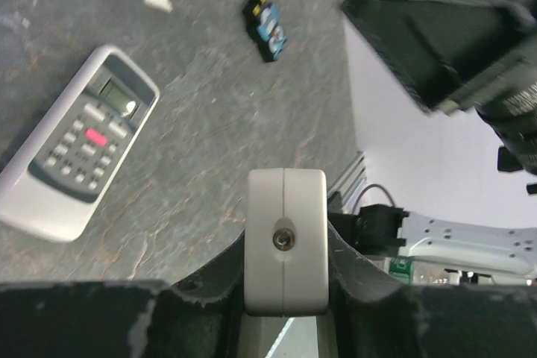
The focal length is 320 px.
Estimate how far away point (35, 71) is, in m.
0.20
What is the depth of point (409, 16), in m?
0.16
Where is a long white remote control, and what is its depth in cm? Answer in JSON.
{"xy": [44, 194], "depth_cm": 19.1}
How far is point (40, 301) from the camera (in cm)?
3.3
